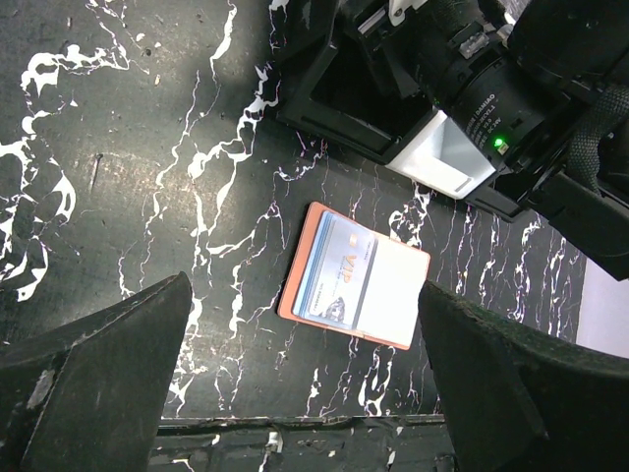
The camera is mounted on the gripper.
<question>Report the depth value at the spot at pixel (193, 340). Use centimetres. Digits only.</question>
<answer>29</answer>
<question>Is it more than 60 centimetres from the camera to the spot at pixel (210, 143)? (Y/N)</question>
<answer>N</answer>
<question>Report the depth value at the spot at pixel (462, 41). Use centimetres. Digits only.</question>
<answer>23</answer>
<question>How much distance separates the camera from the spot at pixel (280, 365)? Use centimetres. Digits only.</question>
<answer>33</answer>
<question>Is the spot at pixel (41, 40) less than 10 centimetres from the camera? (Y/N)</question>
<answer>N</answer>
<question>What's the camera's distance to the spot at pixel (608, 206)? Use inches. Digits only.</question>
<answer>7</answer>
